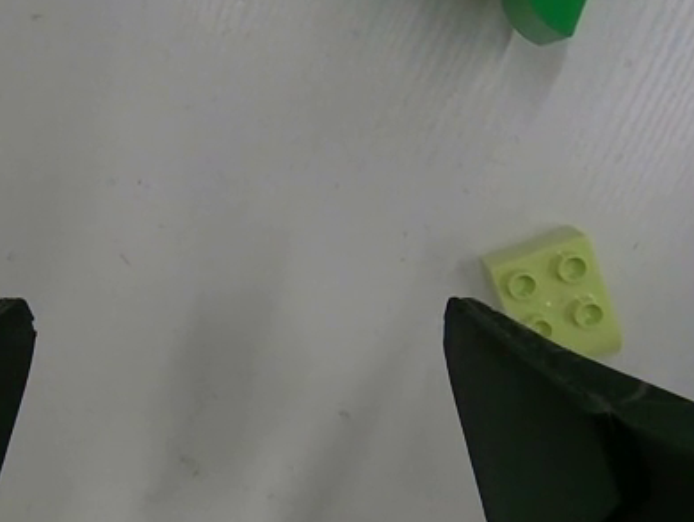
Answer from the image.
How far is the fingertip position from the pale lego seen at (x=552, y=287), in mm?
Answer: Estimated at 121 millimetres.
